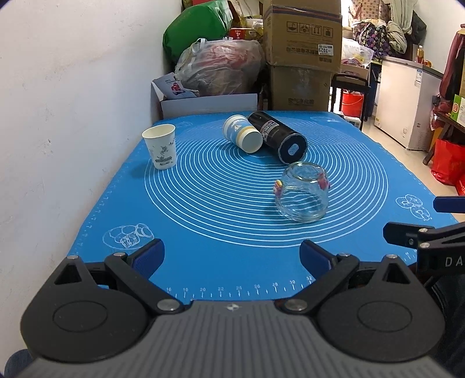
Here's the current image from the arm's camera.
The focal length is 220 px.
- true width of the black cylinder located at <286, 143>: 6 centimetres
- camera depth of the white box located at <226, 103>: 75 centimetres
